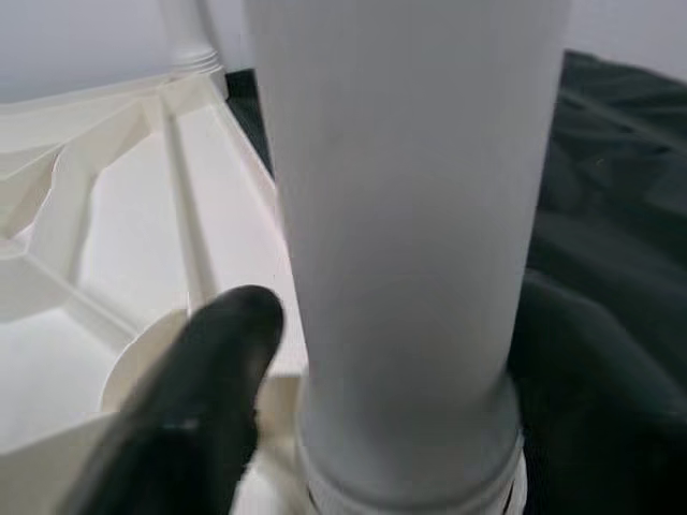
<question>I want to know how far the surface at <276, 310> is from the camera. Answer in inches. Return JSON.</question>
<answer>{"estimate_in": 3.3}</answer>
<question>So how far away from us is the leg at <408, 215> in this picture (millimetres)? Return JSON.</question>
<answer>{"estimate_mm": 54}</answer>
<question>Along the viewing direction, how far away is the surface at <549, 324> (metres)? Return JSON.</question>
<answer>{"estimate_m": 0.070}</answer>
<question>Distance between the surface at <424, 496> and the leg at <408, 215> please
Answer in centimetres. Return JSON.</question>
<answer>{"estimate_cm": 4.9}</answer>
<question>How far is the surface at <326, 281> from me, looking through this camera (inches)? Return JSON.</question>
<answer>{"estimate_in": 2.5}</answer>
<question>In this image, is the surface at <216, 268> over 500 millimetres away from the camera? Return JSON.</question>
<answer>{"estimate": false}</answer>
